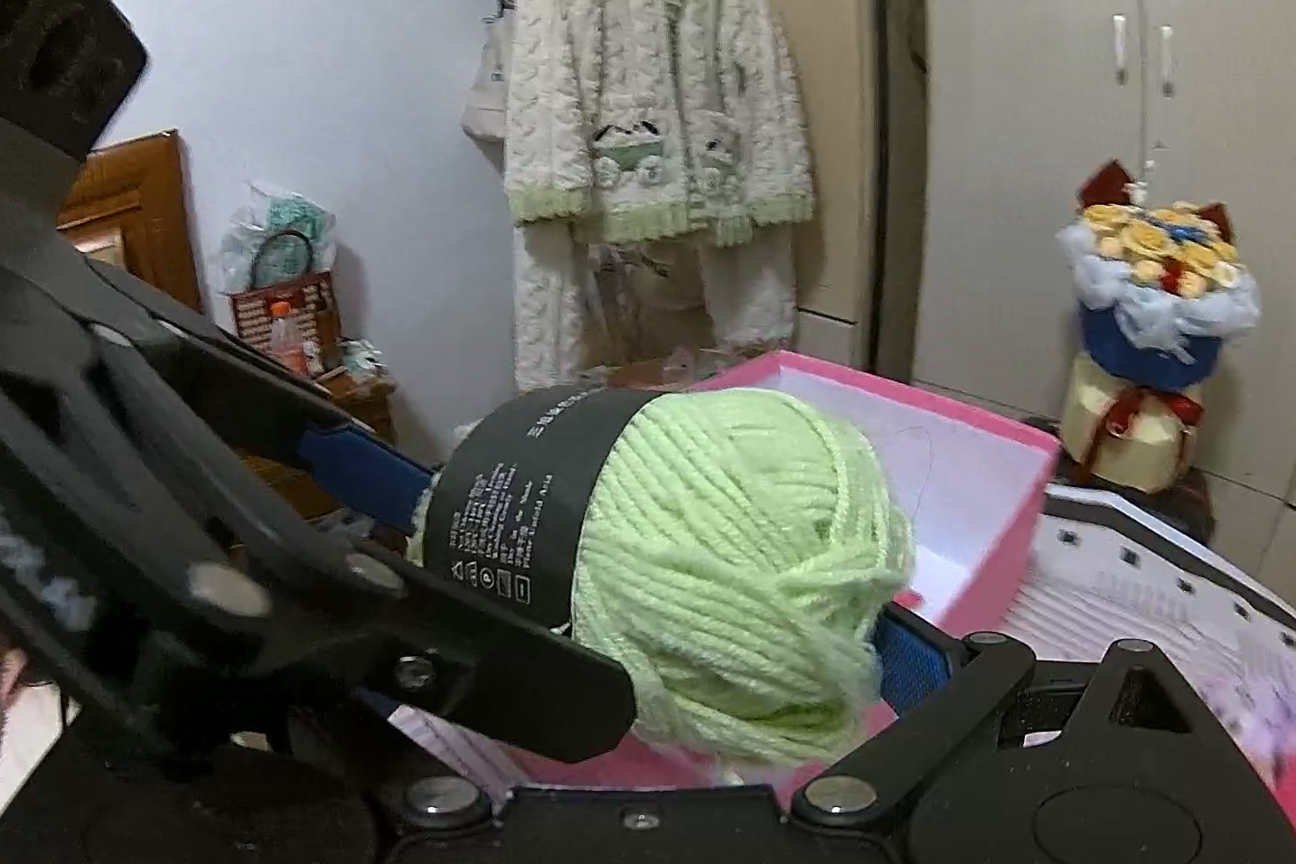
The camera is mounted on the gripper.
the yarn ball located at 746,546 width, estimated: 53 millimetres
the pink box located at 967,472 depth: 368 millimetres
